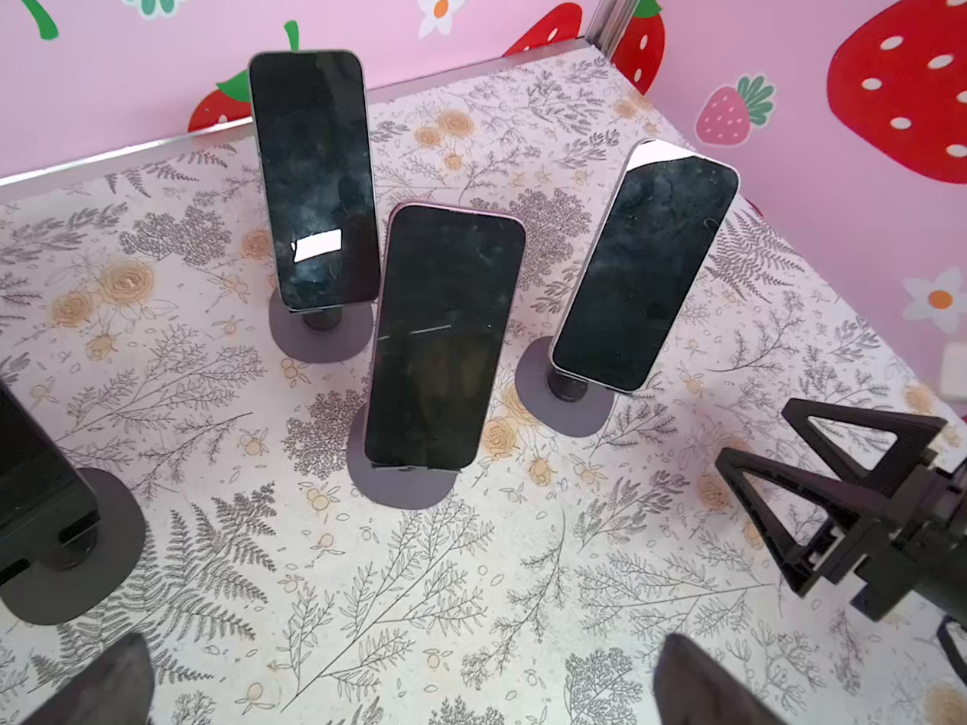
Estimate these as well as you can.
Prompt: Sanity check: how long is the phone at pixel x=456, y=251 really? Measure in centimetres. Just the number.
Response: 14.5

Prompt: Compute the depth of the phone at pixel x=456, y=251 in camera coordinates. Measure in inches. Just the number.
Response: 10.3

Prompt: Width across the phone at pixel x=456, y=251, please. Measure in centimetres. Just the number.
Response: 6.9

